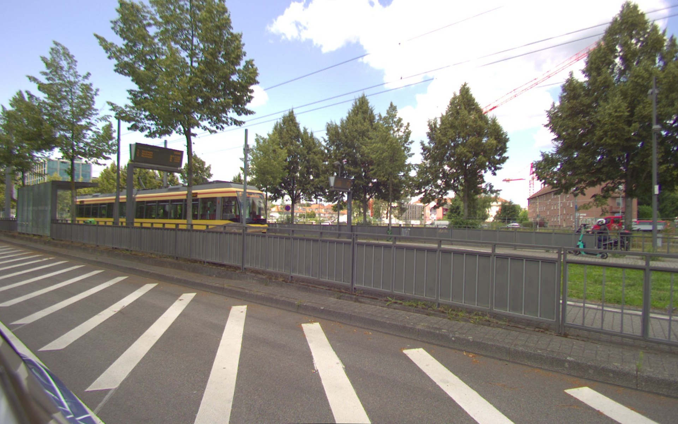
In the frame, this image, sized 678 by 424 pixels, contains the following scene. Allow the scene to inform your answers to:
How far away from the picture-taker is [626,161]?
22.0 meters

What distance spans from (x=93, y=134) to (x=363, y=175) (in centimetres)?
2329

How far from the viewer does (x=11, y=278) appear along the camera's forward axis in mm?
8788

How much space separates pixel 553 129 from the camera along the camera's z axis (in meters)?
23.7

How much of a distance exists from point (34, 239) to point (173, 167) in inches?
426

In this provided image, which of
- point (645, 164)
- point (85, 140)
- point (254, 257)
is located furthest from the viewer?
point (645, 164)

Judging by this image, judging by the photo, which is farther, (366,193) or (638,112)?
(366,193)

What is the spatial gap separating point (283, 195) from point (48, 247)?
27.0 metres

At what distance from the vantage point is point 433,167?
28156 mm

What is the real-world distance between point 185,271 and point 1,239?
73.2 ft

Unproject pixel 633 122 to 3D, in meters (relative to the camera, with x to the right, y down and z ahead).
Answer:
(17.21, -4.94, 20.25)

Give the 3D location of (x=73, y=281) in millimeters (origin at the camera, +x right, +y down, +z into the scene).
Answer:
(-6006, 1592, 8144)

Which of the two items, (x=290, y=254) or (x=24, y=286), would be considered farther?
(x=24, y=286)

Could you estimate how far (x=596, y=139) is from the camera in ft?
66.5

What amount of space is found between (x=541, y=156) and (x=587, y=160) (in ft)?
11.9

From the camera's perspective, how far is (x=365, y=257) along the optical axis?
17.9 feet

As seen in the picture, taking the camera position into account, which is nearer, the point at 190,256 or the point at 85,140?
the point at 190,256

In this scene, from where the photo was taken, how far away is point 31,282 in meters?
8.09

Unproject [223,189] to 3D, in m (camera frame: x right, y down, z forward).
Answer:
(-6.07, -1.14, 19.46)

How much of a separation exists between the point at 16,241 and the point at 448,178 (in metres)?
29.2

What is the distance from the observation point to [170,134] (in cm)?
1072

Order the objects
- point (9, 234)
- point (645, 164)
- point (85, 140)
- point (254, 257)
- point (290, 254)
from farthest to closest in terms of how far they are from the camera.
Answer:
point (9, 234), point (645, 164), point (85, 140), point (254, 257), point (290, 254)

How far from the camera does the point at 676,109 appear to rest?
61.1 feet
